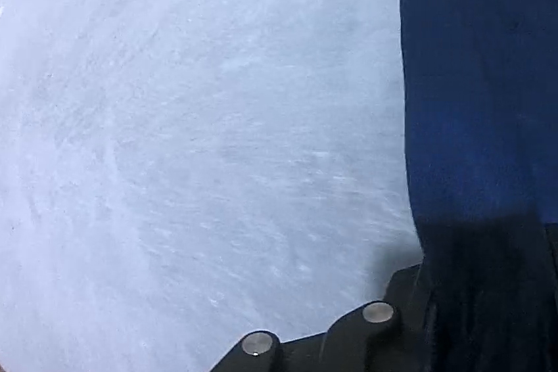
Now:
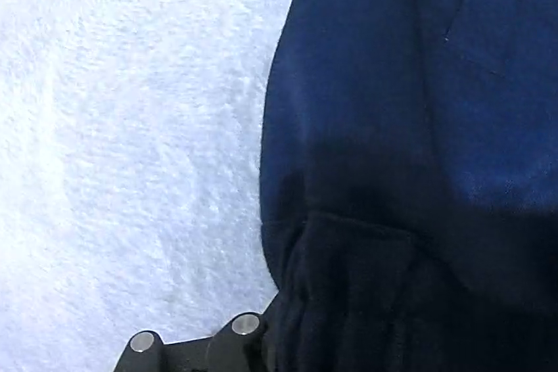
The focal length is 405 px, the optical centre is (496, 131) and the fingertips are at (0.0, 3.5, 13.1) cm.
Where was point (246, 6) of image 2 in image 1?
[308, 81]
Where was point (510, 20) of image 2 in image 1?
[538, 80]
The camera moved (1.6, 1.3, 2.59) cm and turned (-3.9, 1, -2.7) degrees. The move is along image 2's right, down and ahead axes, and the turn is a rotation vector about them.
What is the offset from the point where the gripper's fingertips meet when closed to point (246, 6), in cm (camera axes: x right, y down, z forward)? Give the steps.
Match in image 1: (308, 81)
Lens distortion: too large to triangulate
Depth ≈ 13.9 cm
Right of the camera ≈ -10.3 cm
Down from the camera ≈ -5.1 cm
Offset = (right, down, depth) − fingertips = (-10.3, -5.1, 13.9) − (0.0, 3.5, 13.1) = (-10.3, -8.6, 0.8) cm
Between the fingers? no
